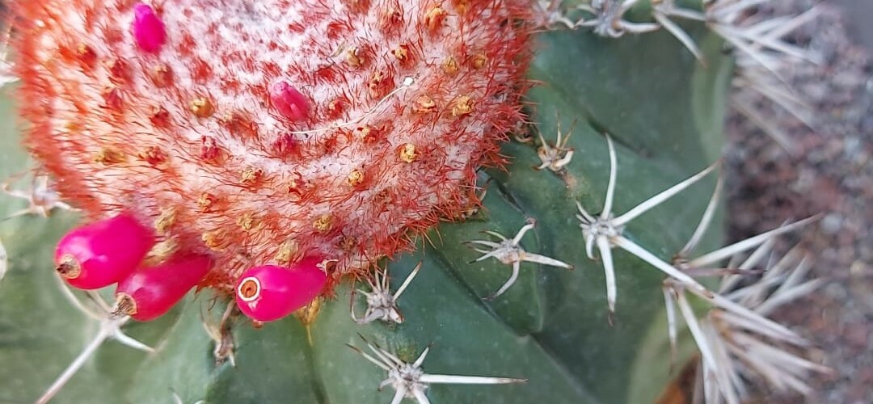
Grasp planning: width of the pink fruit at x=102, y=251? Measure in cm. Answer in JSON. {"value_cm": 1.1}
